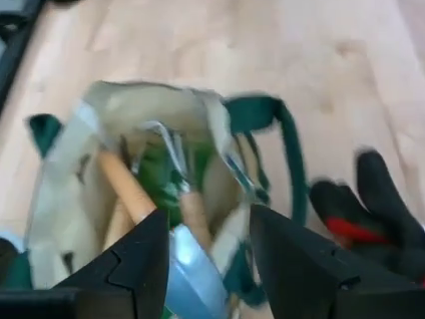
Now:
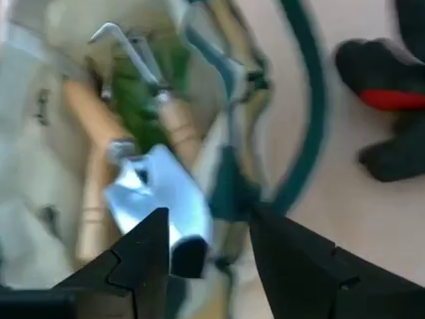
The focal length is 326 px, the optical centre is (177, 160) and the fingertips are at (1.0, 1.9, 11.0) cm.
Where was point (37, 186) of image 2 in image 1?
[66, 233]
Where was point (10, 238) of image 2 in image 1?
[40, 272]
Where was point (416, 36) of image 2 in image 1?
[369, 193]
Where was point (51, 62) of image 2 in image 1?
[99, 135]
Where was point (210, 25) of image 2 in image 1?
[236, 149]
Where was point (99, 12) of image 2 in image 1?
[148, 109]
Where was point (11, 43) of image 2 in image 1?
[78, 115]
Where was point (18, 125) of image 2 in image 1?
[64, 178]
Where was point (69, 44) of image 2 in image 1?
[115, 124]
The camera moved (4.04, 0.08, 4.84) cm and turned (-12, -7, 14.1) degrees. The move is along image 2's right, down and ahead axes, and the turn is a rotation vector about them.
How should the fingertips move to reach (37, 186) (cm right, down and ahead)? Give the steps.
Match in image 1: (66, 233)
Lens distortion: small
Corrected for the turn = (66, 233) rotated by (12, 7, -14.1) degrees = (123, 181)
Disparity in x = 123 − 37 = 86 px
Pixels from centre = 123 − 177 = -54 px
Depth = (focal length × move right − pixels from centre × move ahead) ÷ disparity = (326 × 4.04 − (-54) × 4.84) ÷ 86 = (1317.04 − (-261.36)) ÷ 86 = 1578.4 ÷ 86 = 18.4 cm
Right of the camera = (x − centre x) × depth ÷ focal length = (37 − 177) × 18.4 ÷ 326 = -7.9 cm
Down from the camera = (y − centre y) × depth ÷ focal length = (186 − 160) × 18.4 ÷ 326 = 1.5 cm
From the fingertips = (right, down, depth) − fingertips = (-7.9, 1.5, 18.4) − (1.0, 1.9, 11.0) = (-8.9, -0.4, 7.4) cm
Between the fingers? no
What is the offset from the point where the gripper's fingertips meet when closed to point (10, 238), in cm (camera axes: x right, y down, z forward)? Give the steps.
Match in image 1: (40, 272)
Lens distortion: small
Corrected for the turn = (40, 272) rotated by (12, 7, -14.1) degrees = (111, 220)
Disparity in x = 111 − 10 = 101 px
Pixels from centre = 111 − 177 = -66 px
Depth = (focal length × move right − pixels from centre × move ahead) ÷ disparity = (326 × 4.04 − (-66) × 4.84) ÷ 101 = (1317.04 − (-319.44)) ÷ 101 = 1636.48 ÷ 101 = 16.2 cm
Right of the camera = (x − centre x) × depth ÷ focal length = (10 − 177) × 16.2 ÷ 326 = -8.3 cm
Down from the camera = (y − centre y) × depth ÷ focal length = (238 − 160) × 16.2 ÷ 326 = 3.9 cm
From the fingertips = (right, down, depth) − fingertips = (-8.3, 3.9, 16.2) − (1.0, 1.9, 11.0) = (-9.3, 2.0, 5.2) cm
Between the fingers? no
